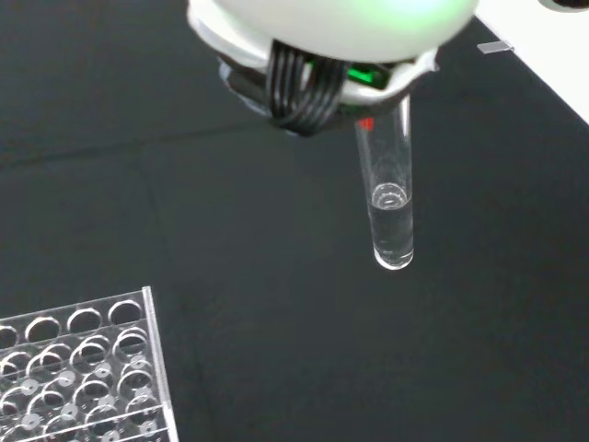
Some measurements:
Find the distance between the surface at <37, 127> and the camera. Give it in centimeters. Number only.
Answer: 55.3
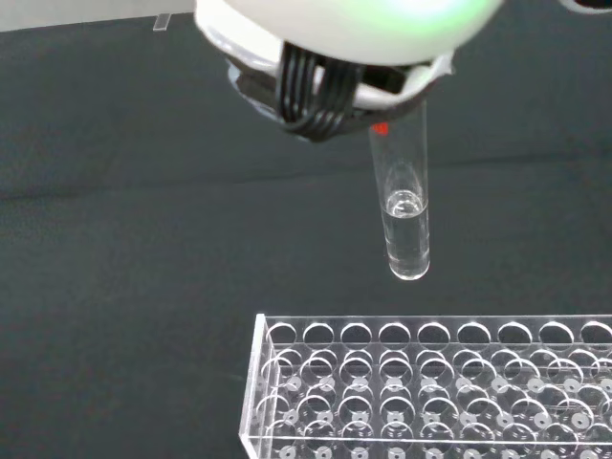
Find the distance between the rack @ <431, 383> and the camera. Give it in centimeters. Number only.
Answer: 41.0
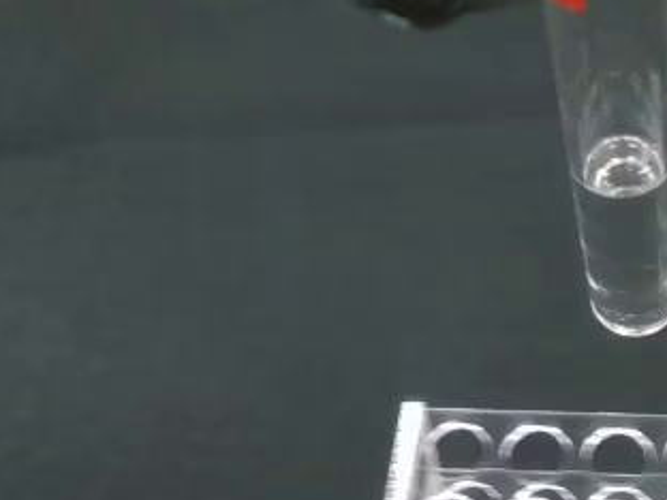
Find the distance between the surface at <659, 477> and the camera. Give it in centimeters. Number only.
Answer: 43.8
